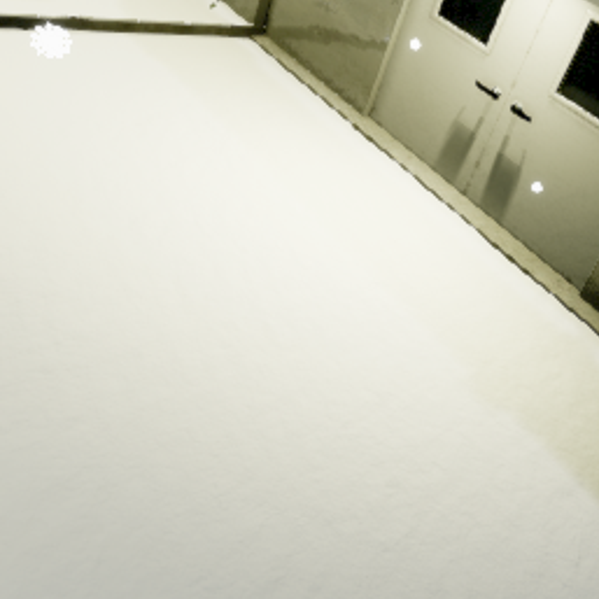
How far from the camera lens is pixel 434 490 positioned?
4.25 meters

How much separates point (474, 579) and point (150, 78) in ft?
17.3

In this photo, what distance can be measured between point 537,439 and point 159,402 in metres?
2.30

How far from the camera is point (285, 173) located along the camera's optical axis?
6415 mm

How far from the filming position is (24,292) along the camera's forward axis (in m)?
4.60

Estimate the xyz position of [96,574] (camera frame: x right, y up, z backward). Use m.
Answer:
(-0.80, -1.09, -3.49)

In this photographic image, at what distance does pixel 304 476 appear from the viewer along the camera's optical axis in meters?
4.11

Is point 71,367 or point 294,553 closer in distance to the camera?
point 294,553

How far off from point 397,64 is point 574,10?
6.87 feet

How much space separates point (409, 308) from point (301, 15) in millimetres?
4305

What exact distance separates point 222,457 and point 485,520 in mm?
1441

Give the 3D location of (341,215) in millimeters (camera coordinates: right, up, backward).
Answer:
(363, 716, -6148)

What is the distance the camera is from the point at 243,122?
6945 mm

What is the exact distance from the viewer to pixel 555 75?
230 inches

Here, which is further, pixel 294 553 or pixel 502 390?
pixel 502 390

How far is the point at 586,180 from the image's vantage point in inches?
231

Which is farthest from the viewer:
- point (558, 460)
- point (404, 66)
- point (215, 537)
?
point (404, 66)

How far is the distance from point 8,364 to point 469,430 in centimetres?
260

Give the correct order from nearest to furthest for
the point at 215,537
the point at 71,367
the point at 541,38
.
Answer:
the point at 215,537
the point at 71,367
the point at 541,38

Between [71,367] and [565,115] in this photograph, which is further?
[565,115]

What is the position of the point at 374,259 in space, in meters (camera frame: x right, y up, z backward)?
(0.60, 0.33, -5.79)

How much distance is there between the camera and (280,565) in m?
3.72

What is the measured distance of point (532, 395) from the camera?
16.6 ft
